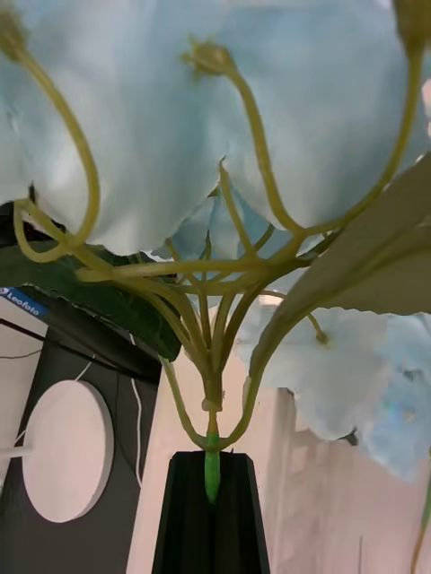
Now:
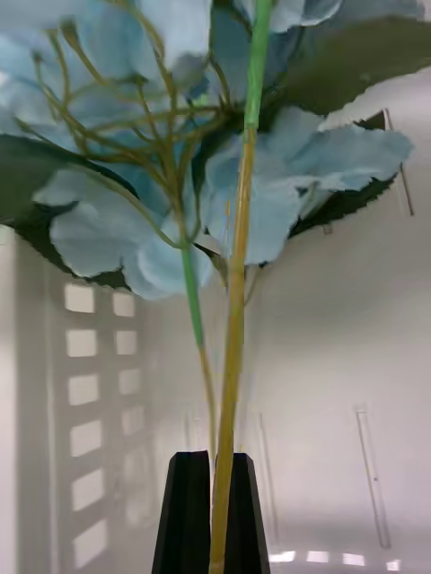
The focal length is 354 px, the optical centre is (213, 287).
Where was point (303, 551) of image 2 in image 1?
out of view
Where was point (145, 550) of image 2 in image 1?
out of view
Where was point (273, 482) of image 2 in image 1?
out of view
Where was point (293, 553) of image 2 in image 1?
out of view
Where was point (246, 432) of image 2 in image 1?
out of view
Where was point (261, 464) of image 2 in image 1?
out of view
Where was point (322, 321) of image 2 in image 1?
out of view
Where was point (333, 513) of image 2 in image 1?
out of view
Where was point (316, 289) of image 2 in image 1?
out of view
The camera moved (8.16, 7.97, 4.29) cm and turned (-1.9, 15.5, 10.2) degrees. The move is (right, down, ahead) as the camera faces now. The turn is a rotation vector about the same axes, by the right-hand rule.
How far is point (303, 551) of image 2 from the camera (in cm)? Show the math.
Match in image 1: out of view, so can't triangulate
Depth by eye ≈ 19.9 cm
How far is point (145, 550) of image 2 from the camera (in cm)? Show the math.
Match in image 1: out of view, so can't triangulate
Depth by eye ≈ 20.2 cm
